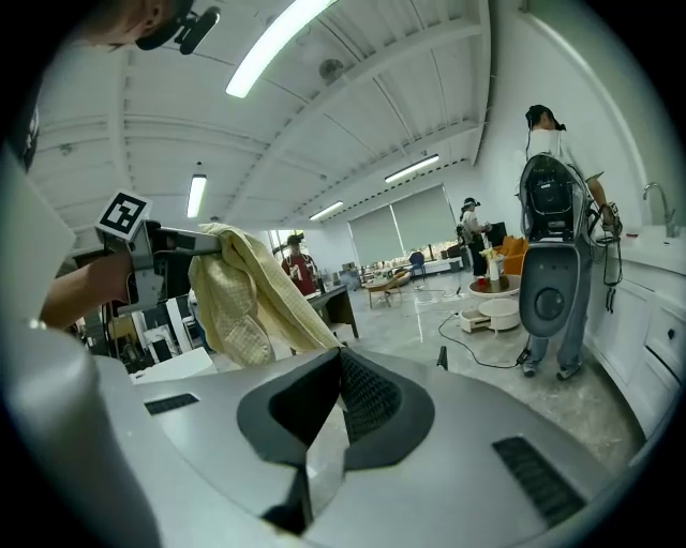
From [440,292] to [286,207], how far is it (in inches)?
158.14

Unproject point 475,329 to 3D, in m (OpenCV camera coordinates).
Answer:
(1.356, 0.589, 1.352)

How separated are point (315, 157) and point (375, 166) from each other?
1.206 meters

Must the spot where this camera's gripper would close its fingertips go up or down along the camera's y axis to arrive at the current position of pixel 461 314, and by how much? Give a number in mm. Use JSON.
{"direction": "down", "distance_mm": 388}

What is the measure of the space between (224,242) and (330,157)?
2.957m

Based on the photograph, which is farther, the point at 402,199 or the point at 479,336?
the point at 402,199

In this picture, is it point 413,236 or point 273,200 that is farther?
point 413,236

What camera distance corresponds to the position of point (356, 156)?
8.423 ft

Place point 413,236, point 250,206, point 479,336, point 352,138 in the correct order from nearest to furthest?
point 479,336
point 352,138
point 250,206
point 413,236

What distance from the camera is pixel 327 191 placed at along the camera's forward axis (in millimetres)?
3602

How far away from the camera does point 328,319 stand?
86.68 inches

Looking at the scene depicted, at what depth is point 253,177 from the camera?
206.5 cm

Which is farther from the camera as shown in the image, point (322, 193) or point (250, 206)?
point (322, 193)

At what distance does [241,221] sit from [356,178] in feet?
9.748

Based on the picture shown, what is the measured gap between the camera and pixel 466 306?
6.128 ft

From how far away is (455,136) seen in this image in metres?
1.937

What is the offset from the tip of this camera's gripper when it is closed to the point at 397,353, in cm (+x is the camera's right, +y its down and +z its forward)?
(54.0, 76.4, 137.1)

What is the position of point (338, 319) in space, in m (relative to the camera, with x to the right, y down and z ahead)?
(-0.076, 0.649, 2.163)

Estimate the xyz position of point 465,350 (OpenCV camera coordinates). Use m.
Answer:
(1.066, 0.688, 1.141)

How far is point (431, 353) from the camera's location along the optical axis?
4.238ft

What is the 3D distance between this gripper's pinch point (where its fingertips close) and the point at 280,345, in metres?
2.676

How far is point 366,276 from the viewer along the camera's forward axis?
16.262 ft

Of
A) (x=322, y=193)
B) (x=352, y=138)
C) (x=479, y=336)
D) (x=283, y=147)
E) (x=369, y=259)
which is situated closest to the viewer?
(x=479, y=336)

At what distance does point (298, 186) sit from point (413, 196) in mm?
2919

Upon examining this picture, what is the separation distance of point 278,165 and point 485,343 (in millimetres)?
3496

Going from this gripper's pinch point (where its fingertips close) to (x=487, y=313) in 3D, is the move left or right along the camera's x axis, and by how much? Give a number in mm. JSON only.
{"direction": "right", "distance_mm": 1374}

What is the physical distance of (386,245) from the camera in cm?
450.3
